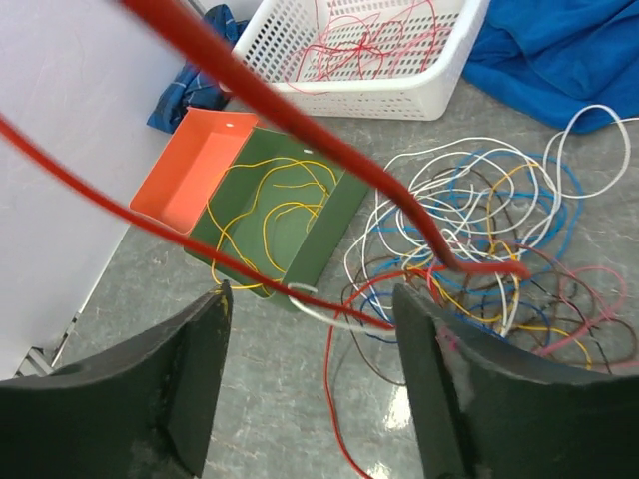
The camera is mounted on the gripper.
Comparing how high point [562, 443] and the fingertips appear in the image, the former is lower.
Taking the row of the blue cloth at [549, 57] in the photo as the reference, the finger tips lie below it.
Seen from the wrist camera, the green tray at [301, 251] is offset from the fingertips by 1.4 cm left.
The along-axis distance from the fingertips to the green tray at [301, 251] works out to 17.9 cm.
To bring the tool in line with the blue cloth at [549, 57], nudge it right.
